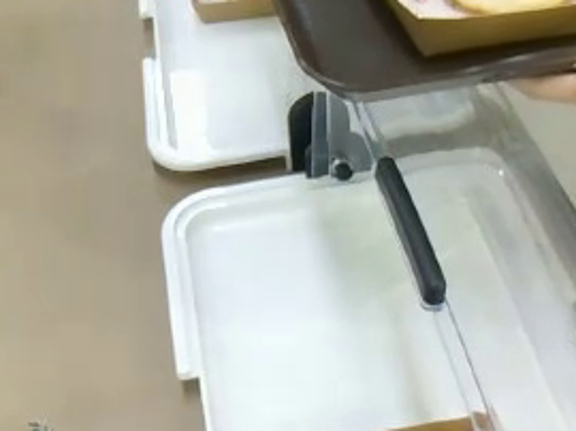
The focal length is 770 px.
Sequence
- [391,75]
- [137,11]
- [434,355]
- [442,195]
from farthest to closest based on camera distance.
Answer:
[137,11], [442,195], [434,355], [391,75]

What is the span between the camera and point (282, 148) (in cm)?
68.5

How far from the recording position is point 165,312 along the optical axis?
59.8 cm

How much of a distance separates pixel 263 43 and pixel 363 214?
0.281 metres

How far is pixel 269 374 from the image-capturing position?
1.792ft

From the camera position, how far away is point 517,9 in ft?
1.394

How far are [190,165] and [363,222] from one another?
161 millimetres

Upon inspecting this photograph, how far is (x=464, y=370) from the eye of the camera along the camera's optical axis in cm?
52.7

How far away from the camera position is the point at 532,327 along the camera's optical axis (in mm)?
559

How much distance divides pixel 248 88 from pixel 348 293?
27.9cm

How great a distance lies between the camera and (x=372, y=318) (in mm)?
576

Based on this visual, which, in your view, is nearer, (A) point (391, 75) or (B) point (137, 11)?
(A) point (391, 75)

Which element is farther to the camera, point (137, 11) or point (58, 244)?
point (137, 11)

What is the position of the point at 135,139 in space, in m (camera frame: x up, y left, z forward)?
(0.075, 0.149, 0.745)

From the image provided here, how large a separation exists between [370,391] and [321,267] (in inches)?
4.70

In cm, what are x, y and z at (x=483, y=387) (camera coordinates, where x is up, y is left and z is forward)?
(-12.0, -13.9, 52.7)

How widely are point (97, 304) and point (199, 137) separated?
202mm

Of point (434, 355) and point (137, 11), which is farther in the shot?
point (137, 11)

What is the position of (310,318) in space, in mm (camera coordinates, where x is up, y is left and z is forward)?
(-78, -17, 578)

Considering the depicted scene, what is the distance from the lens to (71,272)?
2.080 feet

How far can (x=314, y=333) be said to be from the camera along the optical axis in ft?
1.870

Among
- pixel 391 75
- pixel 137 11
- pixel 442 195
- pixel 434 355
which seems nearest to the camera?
pixel 391 75

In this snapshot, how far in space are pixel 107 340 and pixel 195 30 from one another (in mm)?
417
